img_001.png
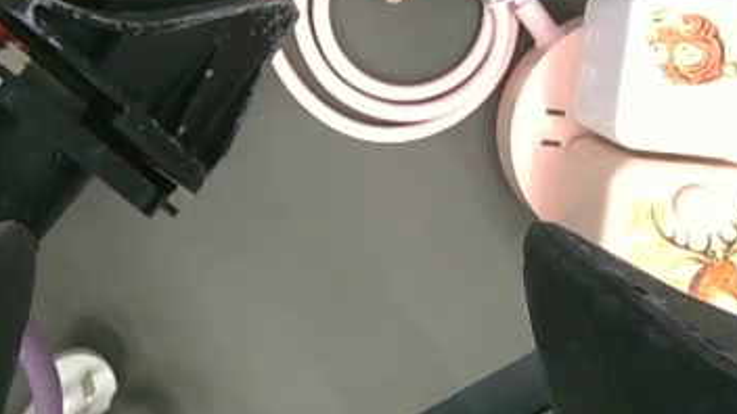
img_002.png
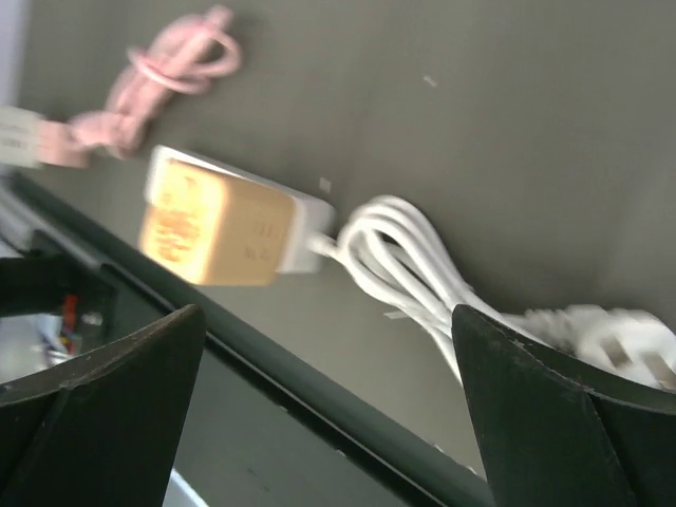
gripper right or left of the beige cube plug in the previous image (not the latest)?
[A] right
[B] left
[B]
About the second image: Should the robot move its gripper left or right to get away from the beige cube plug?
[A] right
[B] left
[A]
